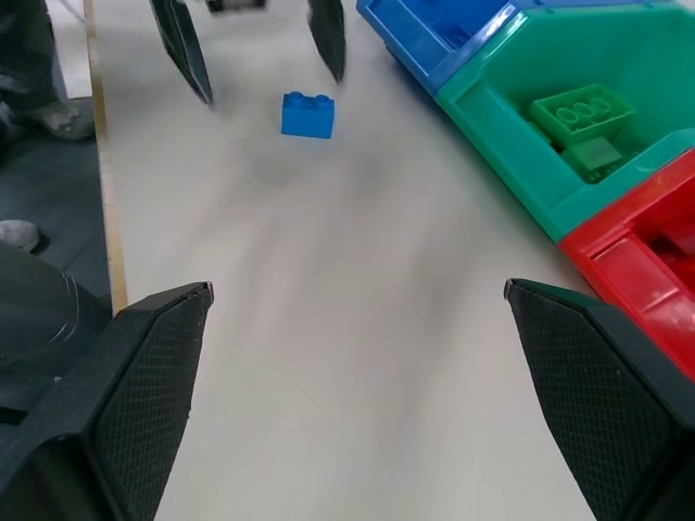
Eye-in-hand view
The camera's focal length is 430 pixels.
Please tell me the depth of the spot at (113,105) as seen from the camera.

I'd estimate 26.9cm.

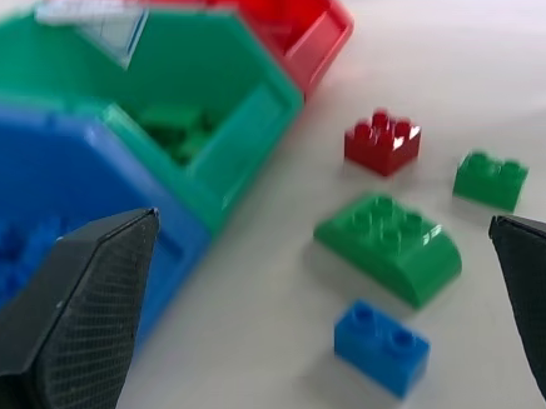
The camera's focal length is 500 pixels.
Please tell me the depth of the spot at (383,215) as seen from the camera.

I'd estimate 22.5cm.

